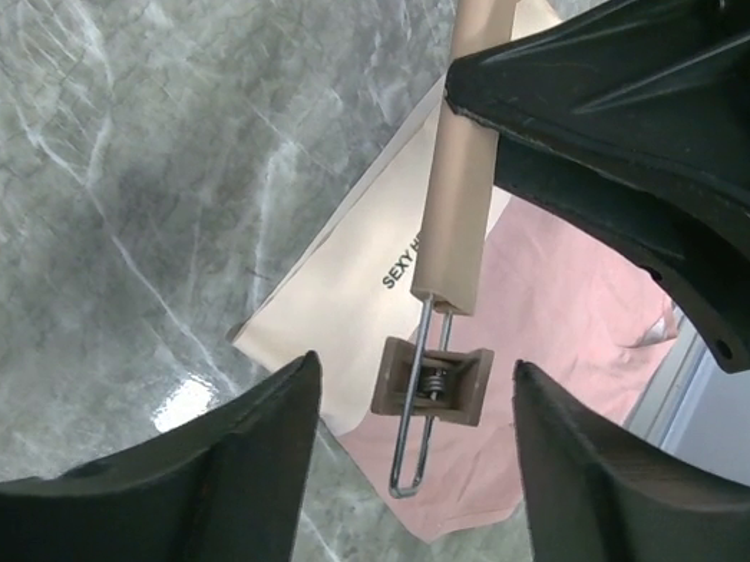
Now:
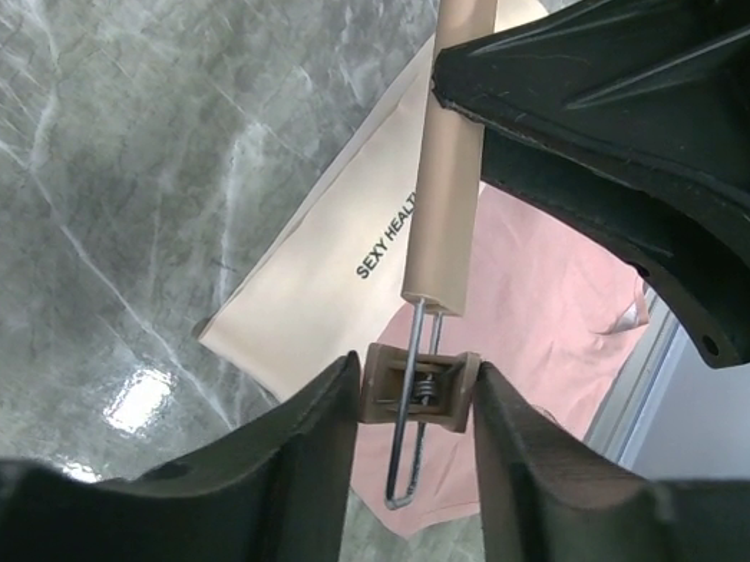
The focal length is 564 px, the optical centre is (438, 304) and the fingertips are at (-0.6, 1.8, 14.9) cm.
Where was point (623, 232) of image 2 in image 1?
[633, 235]
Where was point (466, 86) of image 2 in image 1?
[477, 93]
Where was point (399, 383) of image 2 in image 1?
[408, 377]
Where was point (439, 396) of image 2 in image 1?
[447, 391]
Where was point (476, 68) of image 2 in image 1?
[487, 75]
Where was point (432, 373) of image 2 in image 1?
[442, 369]
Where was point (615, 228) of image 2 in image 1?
[627, 231]
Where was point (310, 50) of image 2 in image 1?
[341, 73]
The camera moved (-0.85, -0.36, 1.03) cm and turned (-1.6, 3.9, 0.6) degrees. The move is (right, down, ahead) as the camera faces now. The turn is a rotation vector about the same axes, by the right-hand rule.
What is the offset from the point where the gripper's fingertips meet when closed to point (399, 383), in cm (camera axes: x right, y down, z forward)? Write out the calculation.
Match in image 1: (408, 377)
Lens distortion: small
Without the rotation = (408, 377) rotated by (1.6, -3.9, -0.6) degrees = (370, 362)
Parallax in x = 370 - 399 = -29 px
Pixels from centre = 370 - 438 = -68 px
Depth = (focal length * move right - pixels from centre * move ahead) / parallax = (564 * (-0.85) - (-68) * 1.03) / (-29) = (-479.4 - (-70.04)) / (-29) = -409.36 / (-29) = 14.1 cm
Right of the camera = (x - centre x) * depth / focal length = (399 - 438) * 14.1 / 564 = -1.0 cm
Down from the camera = (y - centre y) * depth / focal length = (383 - 304) * 14.1 / 564 = 2.0 cm
Offset = (right, down, depth) - fingertips = (-1.0, 2.0, 14.1) - (-0.6, 1.8, 14.9) = (-0.4, 0.2, -0.8) cm
Is that point where the fingertips would close? yes
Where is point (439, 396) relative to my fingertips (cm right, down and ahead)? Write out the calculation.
Match in image 1: (447, 391)
Lens distortion: small
Without the rotation = (447, 391) rotated by (1.6, -3.9, -0.6) degrees = (409, 375)
Parallax in x = 409 - 439 = -30 px
Pixels from centre = 409 - 438 = -29 px
Depth = (focal length * move right - pixels from centre * move ahead) / parallax = (564 * (-0.85) - (-29) * 1.03) / (-30) = (-479.4 - (-29.87)) / (-30) = -449.53 / (-30) = 15.0 cm
Right of the camera = (x - centre x) * depth / focal length = (439 - 438) * 15.0 / 564 = 0.0 cm
Down from the camera = (y - centre y) * depth / focal length = (396 - 304) * 15.0 / 564 = 2.4 cm
Offset = (right, down, depth) - fingertips = (0.0, 2.4, 15.0) - (-0.6, 1.8, 14.9) = (0.6, 0.6, 0.1) cm
Is that point where the fingertips would close? yes
